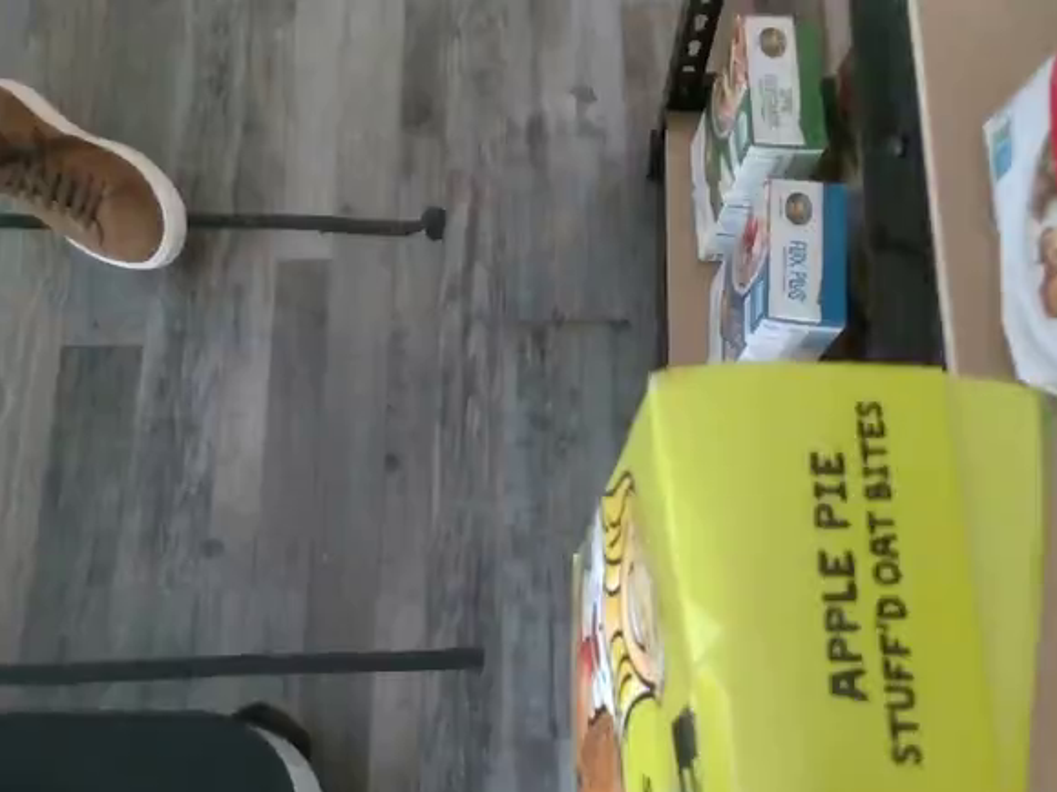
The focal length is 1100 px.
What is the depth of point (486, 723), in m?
1.014
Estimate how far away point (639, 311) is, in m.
1.152
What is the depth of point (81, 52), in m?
1.246
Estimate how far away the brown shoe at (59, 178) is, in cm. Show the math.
True size ≈ 9.9 cm
Opposite edges: (36, 218), (87, 131)
Size in the image = √((87 − 36)² + (218 − 131)²) = 101 px
Depth = focal length × true size / size in the image = 1100 × 9.9 / 101 = 107.8 cm
